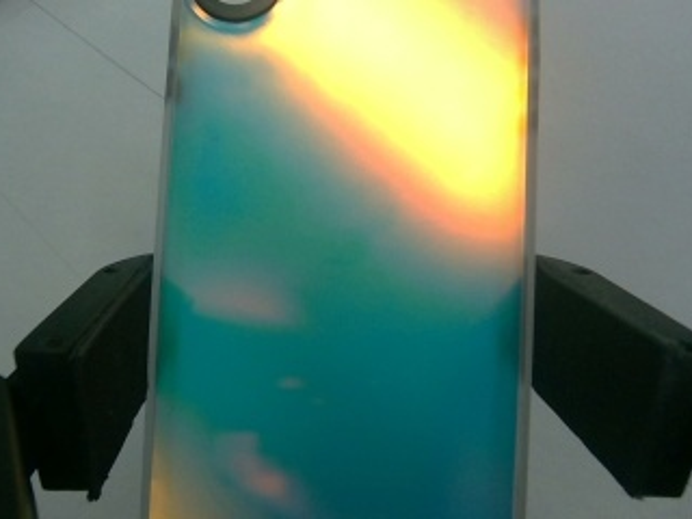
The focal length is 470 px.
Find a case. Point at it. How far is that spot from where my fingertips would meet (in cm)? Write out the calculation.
Where the fingertips would meet: at (330, 286), depth: about 11.2 cm
Case: at (344, 269), depth: about 8.3 cm
Ahead = object depth - fingertip depth = 8.3 - 11.2 = -2.9 cm
Right of the fingertips: about 0.0 cm
Down from the fingertips: about -0.5 cm
Straight-line distance = sqrt(ahead^2 + right^2 + down^2) = sqrt((-2.9)^2 + 0.0^2 + (-0.5)^2) = 2.9 cm
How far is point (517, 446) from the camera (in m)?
0.081
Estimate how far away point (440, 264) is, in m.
0.083
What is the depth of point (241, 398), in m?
0.082
